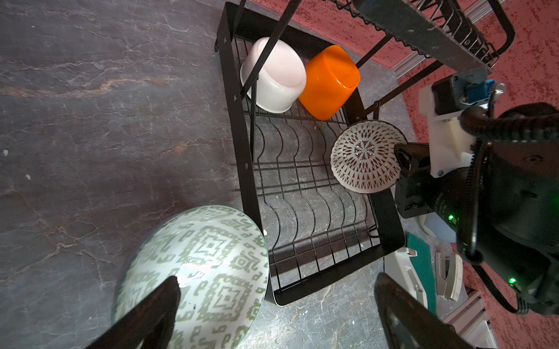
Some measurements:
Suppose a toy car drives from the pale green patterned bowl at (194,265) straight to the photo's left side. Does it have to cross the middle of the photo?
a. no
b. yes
a
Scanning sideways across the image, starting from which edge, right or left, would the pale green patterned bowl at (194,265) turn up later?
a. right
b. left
a
